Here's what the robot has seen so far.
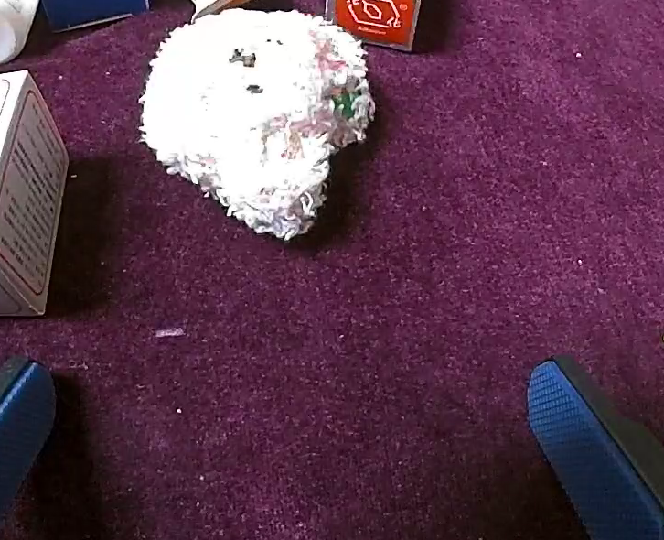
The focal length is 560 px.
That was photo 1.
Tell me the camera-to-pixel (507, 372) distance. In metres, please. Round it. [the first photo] Estimated at 0.12 meters.
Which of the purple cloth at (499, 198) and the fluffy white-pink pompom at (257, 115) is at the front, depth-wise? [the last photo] The fluffy white-pink pompom is nearer the lens.
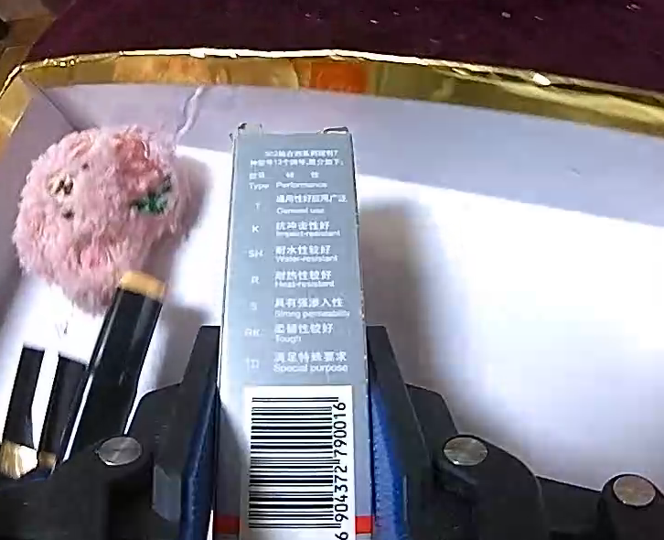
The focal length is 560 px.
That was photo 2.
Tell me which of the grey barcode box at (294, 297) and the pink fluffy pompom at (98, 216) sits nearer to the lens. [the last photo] The grey barcode box is closer.
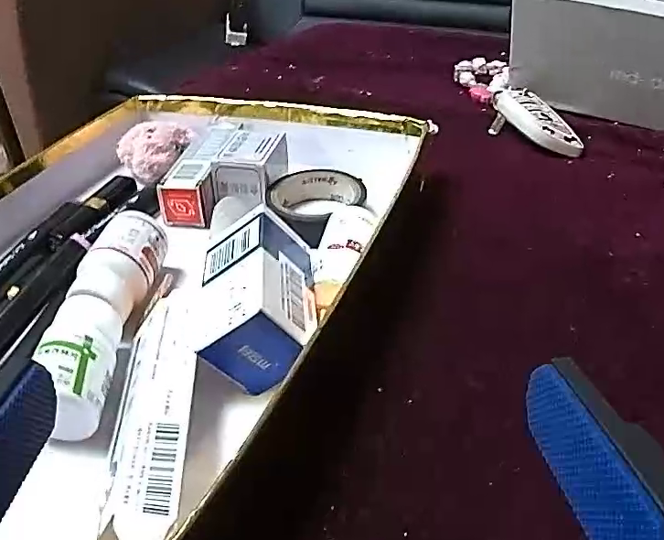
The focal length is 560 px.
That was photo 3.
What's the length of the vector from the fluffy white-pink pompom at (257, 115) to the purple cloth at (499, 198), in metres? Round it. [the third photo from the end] Looks like 0.07 meters.
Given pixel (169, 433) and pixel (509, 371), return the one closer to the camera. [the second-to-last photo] The closer one is pixel (169, 433).
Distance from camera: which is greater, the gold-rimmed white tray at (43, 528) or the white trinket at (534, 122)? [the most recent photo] The white trinket sits farther back.
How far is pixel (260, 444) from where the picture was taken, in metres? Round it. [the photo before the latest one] I'd say 0.10 meters.
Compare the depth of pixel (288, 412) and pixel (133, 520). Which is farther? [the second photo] It would be pixel (288, 412).
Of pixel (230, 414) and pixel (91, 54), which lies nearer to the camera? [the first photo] That would be pixel (230, 414).
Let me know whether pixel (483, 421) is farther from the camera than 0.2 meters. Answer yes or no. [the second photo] No
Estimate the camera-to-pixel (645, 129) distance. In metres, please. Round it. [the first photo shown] I'd say 0.15 meters.
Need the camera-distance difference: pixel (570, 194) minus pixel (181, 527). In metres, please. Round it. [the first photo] 0.04 meters behind.
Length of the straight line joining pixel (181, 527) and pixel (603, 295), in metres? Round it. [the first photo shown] Just about 0.11 meters.
